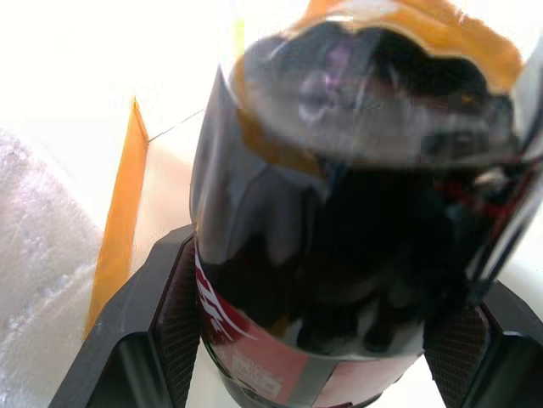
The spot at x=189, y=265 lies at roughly 7 cm from the camera.
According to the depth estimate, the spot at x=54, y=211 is 12 cm from the camera.
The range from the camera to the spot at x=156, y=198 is 20 cm.
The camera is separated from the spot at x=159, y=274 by 7 cm.
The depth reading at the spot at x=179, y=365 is 7 cm.
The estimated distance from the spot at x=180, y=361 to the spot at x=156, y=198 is 15 cm.
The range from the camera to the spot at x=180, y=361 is 7 cm.
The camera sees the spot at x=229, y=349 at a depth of 7 cm.
